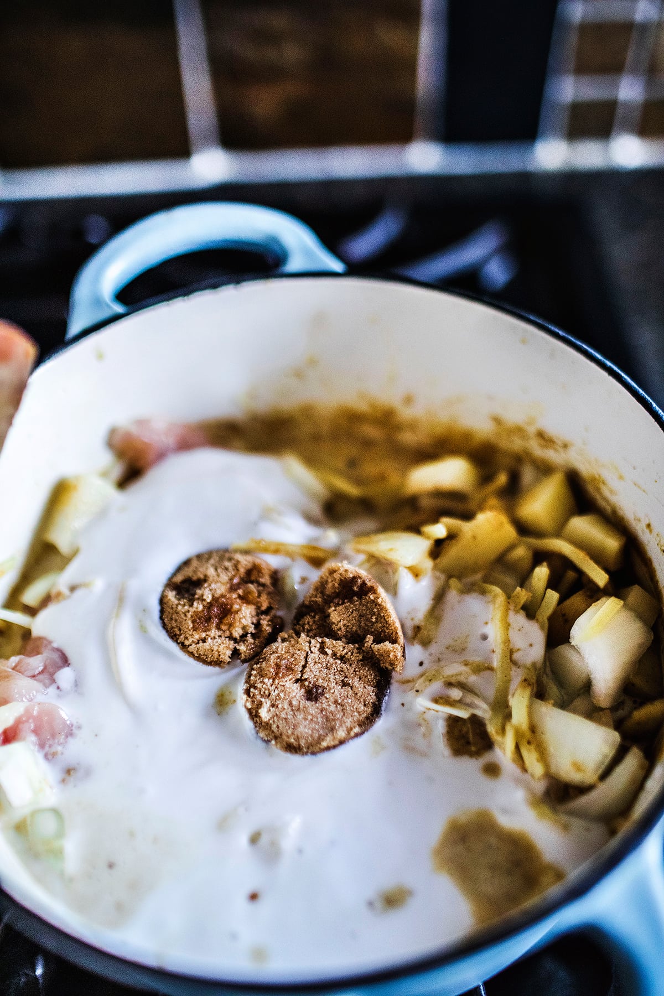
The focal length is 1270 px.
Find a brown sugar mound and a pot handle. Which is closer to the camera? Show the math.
Brown sugar mound: at (312, 693), depth: about 40.6 cm
Pot handle: at (189, 239), depth: about 47.3 cm
Depths: 40.6 < 47.3
Answer: brown sugar mound
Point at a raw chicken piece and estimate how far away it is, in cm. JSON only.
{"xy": [153, 441], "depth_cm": 49.8}
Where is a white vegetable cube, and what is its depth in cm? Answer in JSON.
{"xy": [609, 647], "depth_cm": 40.7}
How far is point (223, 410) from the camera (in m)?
0.524
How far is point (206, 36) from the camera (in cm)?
64.3
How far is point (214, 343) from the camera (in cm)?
49.6
